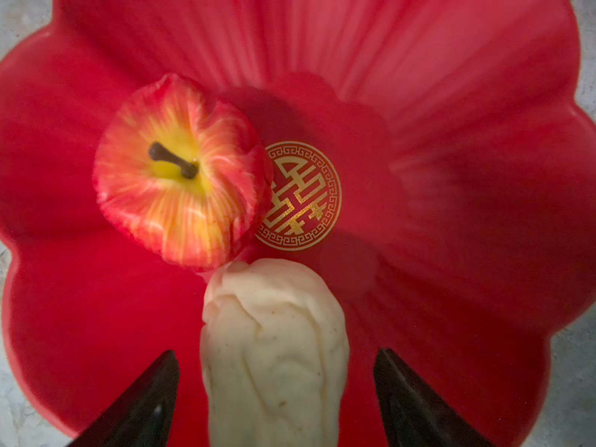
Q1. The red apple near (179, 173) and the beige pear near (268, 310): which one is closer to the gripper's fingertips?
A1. The beige pear.

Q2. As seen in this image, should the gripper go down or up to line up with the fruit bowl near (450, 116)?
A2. Up.

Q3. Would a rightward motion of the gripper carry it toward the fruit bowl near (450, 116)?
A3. Yes.

